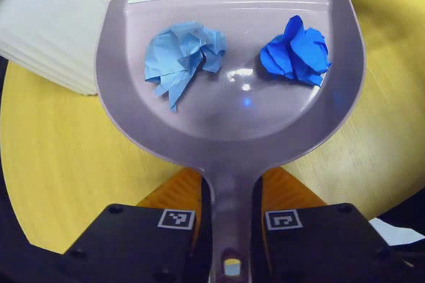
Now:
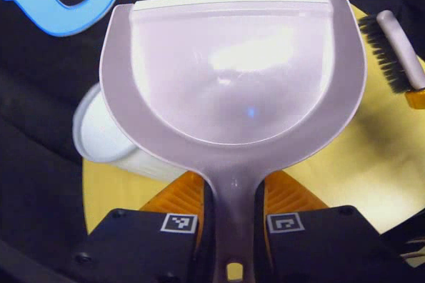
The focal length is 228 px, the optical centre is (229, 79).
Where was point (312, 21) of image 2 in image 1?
moved
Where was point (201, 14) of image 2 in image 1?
moved
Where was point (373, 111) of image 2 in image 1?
[369, 3]
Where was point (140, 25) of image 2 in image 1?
moved
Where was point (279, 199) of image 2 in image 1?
on the gripper
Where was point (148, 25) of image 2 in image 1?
moved
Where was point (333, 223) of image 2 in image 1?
on the gripper
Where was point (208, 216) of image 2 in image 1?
on the gripper
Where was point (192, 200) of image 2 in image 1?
on the gripper
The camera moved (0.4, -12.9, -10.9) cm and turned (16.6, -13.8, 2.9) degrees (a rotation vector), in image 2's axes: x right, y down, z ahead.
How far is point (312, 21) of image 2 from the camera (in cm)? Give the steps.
In image 1: it moved, so can't triangulate
Depth by eye ≈ 15.2 cm
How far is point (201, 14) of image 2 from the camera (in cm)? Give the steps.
In image 1: it moved, so can't triangulate
Depth by eye ≈ 15.1 cm
